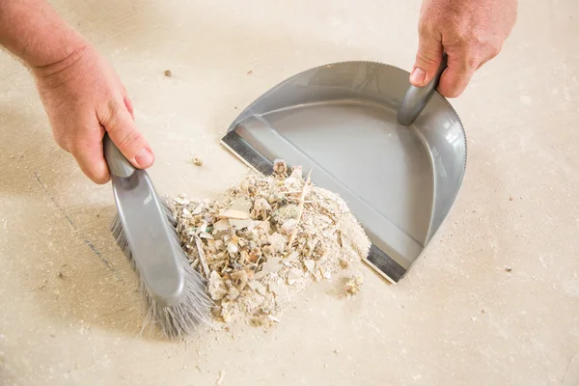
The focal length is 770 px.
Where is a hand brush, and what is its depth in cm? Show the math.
Location: (155, 249)
Edges: (105, 133), (190, 332)
Apparent size = sqrt((190 - 105)^2 + (332 - 133)^2) = 216 px
Real size ≈ 19.4 cm
Distance from the camera = focal length * real size / apparent size = 770 * 19.4 / 216 = 69.2 cm
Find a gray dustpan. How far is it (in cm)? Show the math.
Location: (364, 150)
Edges: (267, 92), (453, 202)
Apparent size = sqrt((453 - 267)^2 + (202 - 92)^2) = 216 px
Real size ≈ 22.8 cm
Distance from the camera = focal length * real size / apparent size = 770 * 22.8 / 216 = 81.3 cm
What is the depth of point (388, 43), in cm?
95.4
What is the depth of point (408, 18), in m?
0.977
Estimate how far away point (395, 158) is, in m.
0.810
